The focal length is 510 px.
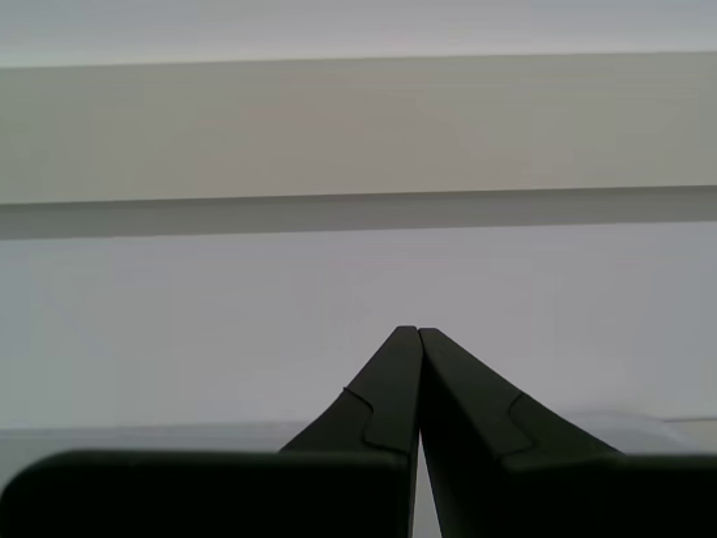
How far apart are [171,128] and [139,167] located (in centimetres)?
4.2

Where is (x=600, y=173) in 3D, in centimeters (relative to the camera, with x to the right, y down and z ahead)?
(18.2, -7.2, 37.3)

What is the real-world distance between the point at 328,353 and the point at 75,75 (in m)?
0.30

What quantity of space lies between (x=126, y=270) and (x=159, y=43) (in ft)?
0.65

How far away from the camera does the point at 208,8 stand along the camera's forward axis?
1.150ft

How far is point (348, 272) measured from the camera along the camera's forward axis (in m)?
0.45

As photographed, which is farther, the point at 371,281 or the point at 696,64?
the point at 371,281

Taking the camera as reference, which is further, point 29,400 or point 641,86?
point 29,400

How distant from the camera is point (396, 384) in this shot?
0.08 m

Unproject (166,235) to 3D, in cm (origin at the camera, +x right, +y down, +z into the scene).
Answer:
(-16.6, -2.9, 44.1)

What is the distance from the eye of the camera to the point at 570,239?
43.8 cm

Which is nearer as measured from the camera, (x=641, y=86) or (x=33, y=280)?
(x=641, y=86)

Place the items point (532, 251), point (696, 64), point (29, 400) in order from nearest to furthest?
point (696, 64) < point (532, 251) < point (29, 400)

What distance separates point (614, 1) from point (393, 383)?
373 mm

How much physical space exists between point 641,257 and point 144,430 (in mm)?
514

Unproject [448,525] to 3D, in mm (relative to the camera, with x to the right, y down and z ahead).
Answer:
(14, 40, 79)

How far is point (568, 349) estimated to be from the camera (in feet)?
1.60

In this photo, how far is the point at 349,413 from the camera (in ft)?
0.22

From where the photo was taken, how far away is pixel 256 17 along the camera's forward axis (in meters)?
0.35

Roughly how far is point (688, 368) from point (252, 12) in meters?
0.51

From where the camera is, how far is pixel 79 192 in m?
0.39

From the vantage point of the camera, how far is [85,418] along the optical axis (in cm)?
52.1

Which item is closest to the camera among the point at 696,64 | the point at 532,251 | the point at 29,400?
the point at 696,64
